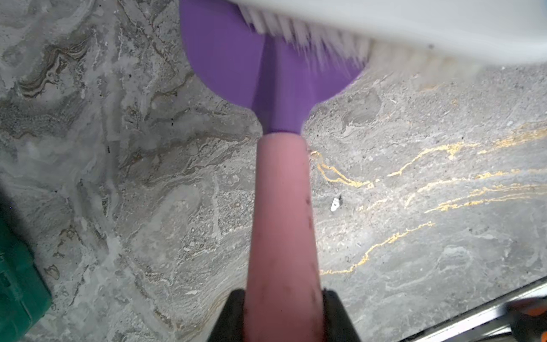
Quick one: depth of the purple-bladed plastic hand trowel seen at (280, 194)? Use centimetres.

8.4cm.

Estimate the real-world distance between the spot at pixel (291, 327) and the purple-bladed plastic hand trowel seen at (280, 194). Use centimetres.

3.2cm.

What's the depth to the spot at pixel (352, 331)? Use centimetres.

7.0cm.

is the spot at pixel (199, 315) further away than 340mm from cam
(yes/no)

No.

